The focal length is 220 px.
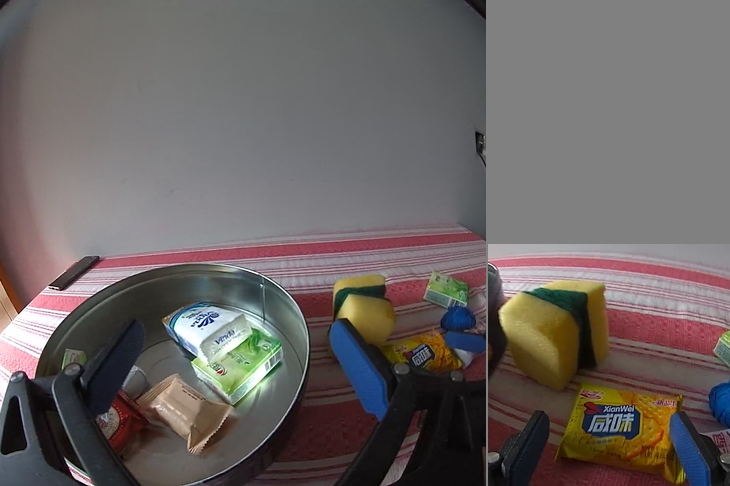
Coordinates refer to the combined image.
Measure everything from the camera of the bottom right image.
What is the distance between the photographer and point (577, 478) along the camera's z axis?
11.2cm

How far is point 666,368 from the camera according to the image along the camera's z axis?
0.17 meters

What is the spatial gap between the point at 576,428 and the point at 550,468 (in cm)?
3.0

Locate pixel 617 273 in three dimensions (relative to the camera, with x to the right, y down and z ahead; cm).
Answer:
(1.2, -13.0, 29.3)

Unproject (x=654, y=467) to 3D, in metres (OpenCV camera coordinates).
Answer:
(0.025, 0.055, 0.107)

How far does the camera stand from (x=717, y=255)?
0.31m

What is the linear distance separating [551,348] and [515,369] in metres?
0.07

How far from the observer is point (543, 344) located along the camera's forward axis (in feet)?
0.41

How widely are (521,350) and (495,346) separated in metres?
0.04

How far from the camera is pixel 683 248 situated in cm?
32.0

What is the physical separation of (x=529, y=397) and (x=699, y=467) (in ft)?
0.41

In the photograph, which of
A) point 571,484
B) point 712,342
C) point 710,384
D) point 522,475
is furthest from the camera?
point 712,342

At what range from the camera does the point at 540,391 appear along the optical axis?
15.8cm

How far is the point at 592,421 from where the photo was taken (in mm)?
123

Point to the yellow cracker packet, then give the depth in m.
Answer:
(624, 432), 0.118 m

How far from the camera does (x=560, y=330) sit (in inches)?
4.92

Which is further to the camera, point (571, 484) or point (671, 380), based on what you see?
point (671, 380)
